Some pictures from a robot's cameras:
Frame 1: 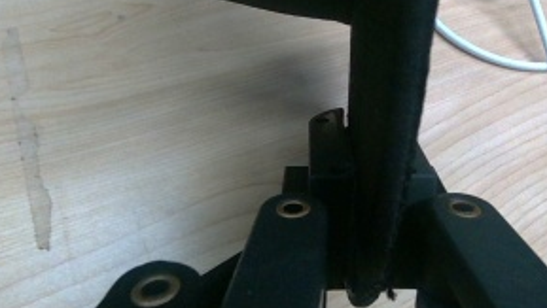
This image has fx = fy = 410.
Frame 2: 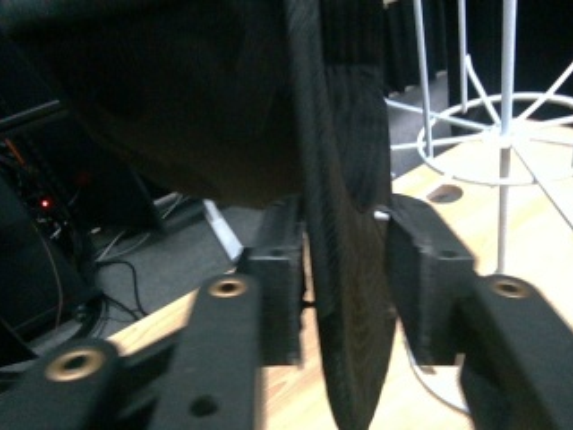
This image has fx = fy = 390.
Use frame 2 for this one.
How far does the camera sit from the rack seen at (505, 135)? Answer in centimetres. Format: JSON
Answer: {"result_cm": 21.2}
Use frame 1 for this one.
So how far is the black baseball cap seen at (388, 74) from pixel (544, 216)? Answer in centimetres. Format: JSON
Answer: {"result_cm": 18.9}
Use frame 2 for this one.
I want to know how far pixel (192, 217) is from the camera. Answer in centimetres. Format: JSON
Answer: {"result_cm": 189.3}
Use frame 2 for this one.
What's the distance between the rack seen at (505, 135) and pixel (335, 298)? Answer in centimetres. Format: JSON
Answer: {"result_cm": 18.2}
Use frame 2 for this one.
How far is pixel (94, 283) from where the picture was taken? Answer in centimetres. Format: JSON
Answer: {"result_cm": 155.9}
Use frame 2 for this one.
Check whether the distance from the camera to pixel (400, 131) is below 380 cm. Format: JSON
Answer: {"result": true}
